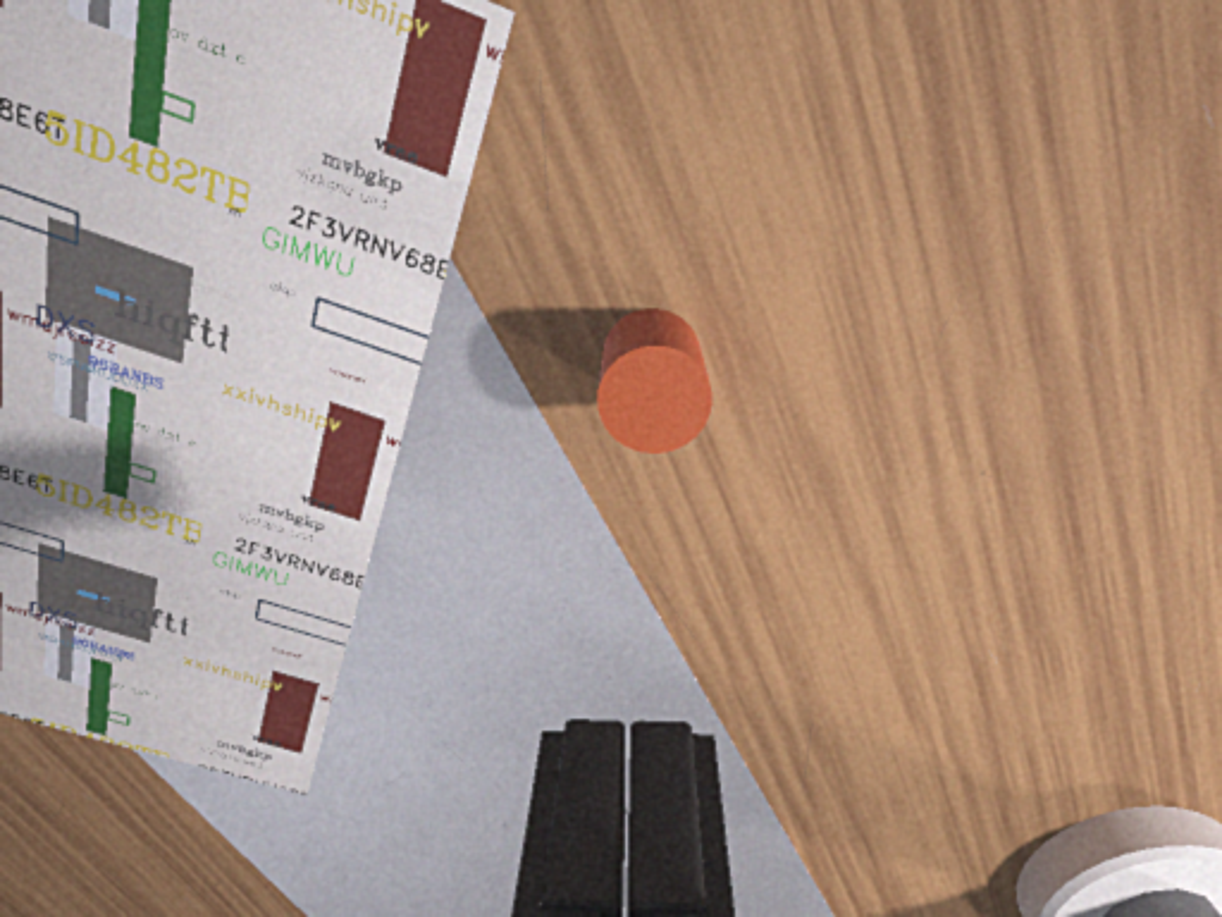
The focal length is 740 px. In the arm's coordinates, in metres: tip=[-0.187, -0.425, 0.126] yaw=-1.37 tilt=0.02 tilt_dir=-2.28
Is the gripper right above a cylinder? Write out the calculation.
Cylinder: at (652, 383)
Spot straight below the gripper: (631, 446)
Offset right in the picture ~ 0.005 m
Offset up in the picture ~ 0.035 m
Picture right, in the arm's axes = (cos(yaw), sin(yaw)) = (cos(-1.37), sin(-1.37)) = (0.199, -0.980)
Picture up, in the arm's axes = (-sin(yaw), cos(yaw)) = (0.980, 0.199)
Move = offset right * picture right + offset up * picture up = 0.005 * (0.199, -0.980) + 0.035 * (0.980, 0.199) = (0.035, 0.002) m
Goal = tip + move = (-0.187, -0.425) + (0.035, 0.002) = (-0.152, -0.423) m
Distance to move = sqrt(0.035**2 + 0.002**2) = 0.035 m
Lined up (within 0.02 m)? 0.035 >= 0.02, so no
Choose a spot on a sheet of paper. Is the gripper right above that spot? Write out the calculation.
Sheet of paper: at (215, 347)
Spot straight below the gripper: (631, 446)
Offset right in the picture ~ -0.125 m
Offset up in the picture ~ 0.033 m
Picture right, in the arm's axes = (cos(yaw), sin(yaw)) = (cos(-1.37), sin(-1.37)) = (0.199, -0.980)
Picture up, in the arm's axes = (-sin(yaw), cos(yaw)) = (0.980, 0.199)
Move = offset right * picture right + offset up * picture up = -0.125 * (0.199, -0.980) + 0.033 * (0.980, 0.199) = (0.007, 0.129) m
Goal = tip + move = (-0.187, -0.425) + (0.007, 0.129) = (-0.180, -0.296) m
Distance to move = sqrt(0.007**2 + 0.129**2) = 0.129 m
Lined up (within 0.02 m)? 0.129 >= 0.02, so no
